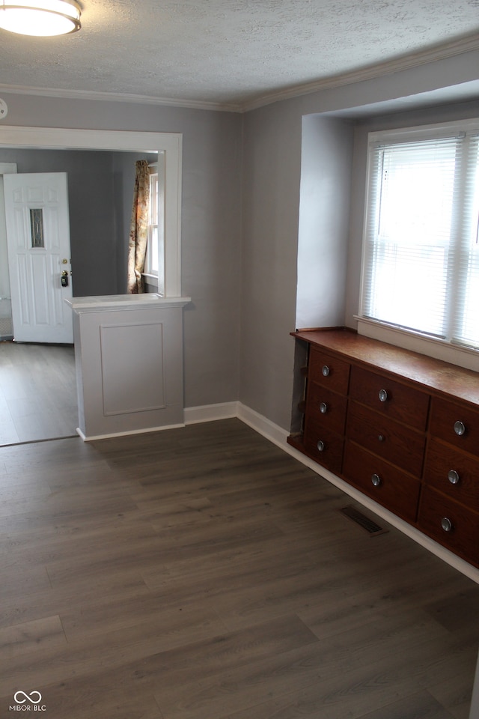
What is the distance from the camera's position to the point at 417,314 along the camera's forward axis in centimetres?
372

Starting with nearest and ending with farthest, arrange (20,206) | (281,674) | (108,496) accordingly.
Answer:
(281,674) → (108,496) → (20,206)

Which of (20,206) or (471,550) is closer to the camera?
(471,550)

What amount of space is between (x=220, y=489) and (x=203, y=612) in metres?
1.18

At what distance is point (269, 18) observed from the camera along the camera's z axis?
8.07ft

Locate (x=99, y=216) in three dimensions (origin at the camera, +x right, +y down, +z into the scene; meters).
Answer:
(-1.70, -1.73, 7.47)

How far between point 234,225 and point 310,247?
893 millimetres

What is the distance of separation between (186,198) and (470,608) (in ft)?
10.8

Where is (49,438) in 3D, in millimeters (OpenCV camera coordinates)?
(-1409, 586, 4566)

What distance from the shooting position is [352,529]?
3383 mm

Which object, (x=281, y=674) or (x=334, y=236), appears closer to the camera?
(x=281, y=674)

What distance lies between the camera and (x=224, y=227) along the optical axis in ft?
15.6

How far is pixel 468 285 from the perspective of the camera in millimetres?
3346

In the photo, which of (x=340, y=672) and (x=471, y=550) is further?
(x=471, y=550)

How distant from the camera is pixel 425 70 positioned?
2986 mm

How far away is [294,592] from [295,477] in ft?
4.04

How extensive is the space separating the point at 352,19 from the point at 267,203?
1993 millimetres

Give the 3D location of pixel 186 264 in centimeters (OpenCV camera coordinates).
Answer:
(-40, -73, 468)

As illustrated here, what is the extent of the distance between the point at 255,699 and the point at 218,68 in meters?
3.04

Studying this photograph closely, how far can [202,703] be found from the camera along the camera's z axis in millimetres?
2189

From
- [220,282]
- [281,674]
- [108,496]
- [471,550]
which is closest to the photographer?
[281,674]

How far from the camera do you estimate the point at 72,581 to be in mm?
2867

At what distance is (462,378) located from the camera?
124 inches
